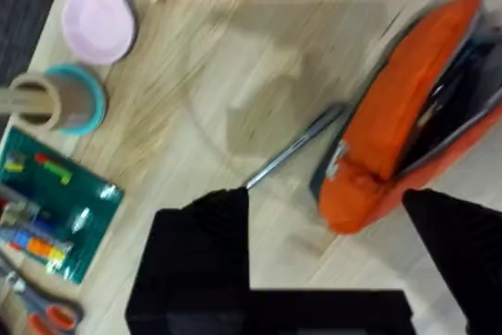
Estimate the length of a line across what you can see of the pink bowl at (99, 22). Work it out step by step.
True size ≈ 8.2 cm
Edges: (62, 32), (137, 32)
Size in pixels = 137 - 62 = 75 px
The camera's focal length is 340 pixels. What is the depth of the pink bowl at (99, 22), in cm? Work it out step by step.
Distance = focal length × true size / size in pixels = 340 × 8.2 / 75 = 37.2 cm
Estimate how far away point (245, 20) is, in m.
0.345
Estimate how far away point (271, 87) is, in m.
0.358
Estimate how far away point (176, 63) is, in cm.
36.6
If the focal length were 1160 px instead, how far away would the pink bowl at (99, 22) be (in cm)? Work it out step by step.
Distance = focal length × true size / size in pixels = 1160 × 8.2 / 75 = 126.8 cm
